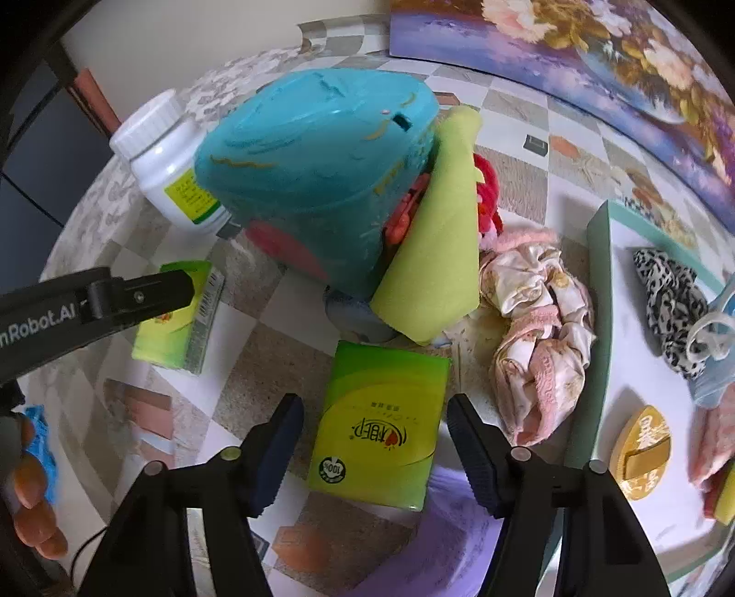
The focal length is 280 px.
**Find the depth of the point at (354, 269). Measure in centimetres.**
10.8 cm

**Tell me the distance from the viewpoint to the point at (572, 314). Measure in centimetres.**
10.6 cm

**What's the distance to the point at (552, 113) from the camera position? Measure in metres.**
0.184 m

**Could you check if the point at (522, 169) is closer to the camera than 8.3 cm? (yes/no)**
No

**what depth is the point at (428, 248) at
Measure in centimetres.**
9.8 cm

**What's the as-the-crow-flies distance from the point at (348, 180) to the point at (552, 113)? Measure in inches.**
11.3 in

